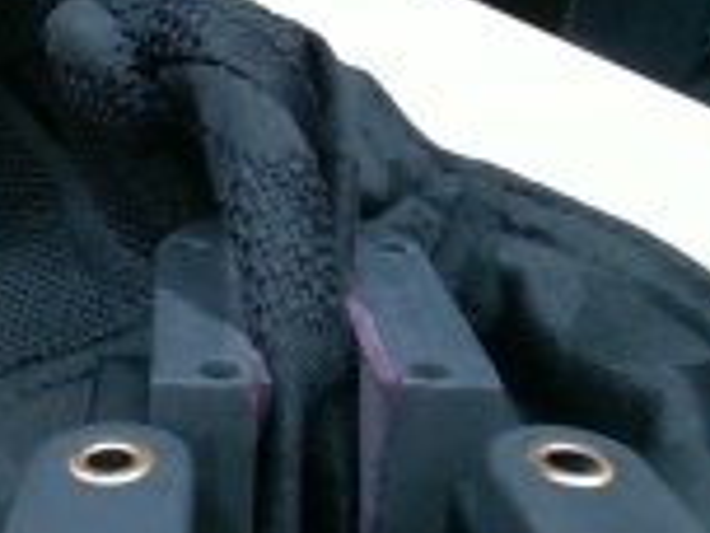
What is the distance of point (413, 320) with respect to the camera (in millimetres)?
90

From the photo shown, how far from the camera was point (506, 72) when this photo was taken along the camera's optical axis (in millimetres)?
563

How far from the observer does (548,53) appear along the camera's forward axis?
58.4 centimetres

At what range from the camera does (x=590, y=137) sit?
51.6cm

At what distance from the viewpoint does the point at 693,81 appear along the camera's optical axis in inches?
64.84

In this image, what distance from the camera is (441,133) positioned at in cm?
50.8

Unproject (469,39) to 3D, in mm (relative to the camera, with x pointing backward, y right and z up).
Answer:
(-591, 62, 128)

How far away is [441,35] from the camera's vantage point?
1.955ft

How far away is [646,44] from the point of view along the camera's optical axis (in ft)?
5.047

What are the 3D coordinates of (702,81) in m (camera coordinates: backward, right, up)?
(-1.659, 0.526, 0.284)

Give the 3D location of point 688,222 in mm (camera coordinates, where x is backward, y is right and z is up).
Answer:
(-464, 141, 19)

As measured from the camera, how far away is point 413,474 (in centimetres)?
8.2
